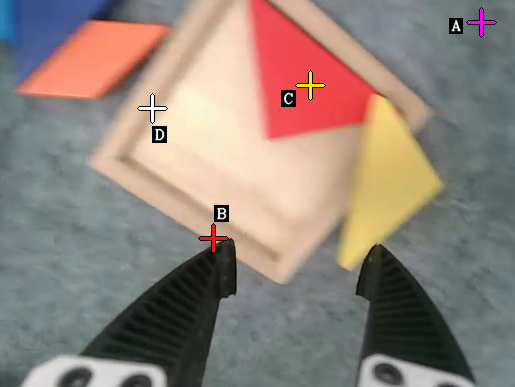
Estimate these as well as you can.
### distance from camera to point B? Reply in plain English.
Close to 8.0 inches.

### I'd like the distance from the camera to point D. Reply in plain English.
Maybe 7.1 inches.

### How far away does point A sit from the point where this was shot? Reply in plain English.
Roughly 7.1 inches.

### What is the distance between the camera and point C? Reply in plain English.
It's 7.0 inches away.

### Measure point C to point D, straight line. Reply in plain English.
My estimate is 3.1 inches.

